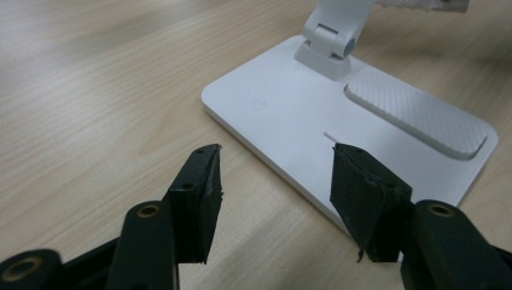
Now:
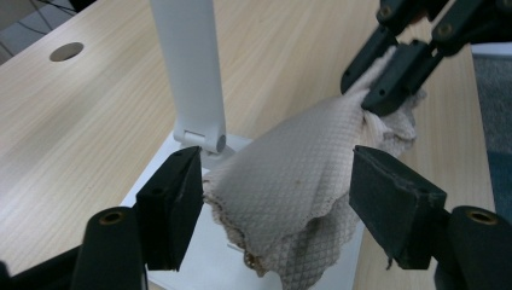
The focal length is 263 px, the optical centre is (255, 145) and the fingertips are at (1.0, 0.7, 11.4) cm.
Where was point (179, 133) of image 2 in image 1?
[311, 25]
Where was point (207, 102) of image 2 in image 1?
out of view
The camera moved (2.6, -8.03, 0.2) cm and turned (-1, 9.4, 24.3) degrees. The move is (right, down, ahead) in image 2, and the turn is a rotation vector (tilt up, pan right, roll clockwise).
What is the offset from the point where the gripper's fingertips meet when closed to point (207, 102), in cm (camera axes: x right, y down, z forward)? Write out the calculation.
Match in image 1: out of view, so can't triangulate
Estimated depth ≈ 17.3 cm
Right of the camera = (x - centre x) × depth / focal length = (207 - 255) × 17.3 / 263 = -3.2 cm
Down from the camera = (y - centre y) × depth / focal length = (102 - 145) × 17.3 / 263 = -2.8 cm
Offset = (right, down, depth) - fingertips = (-3.2, -2.8, 17.3) - (1.0, 0.7, 11.4) = (-4.2, -3.5, 5.9) cm
If I closed now, would that point be between the fingertips? no
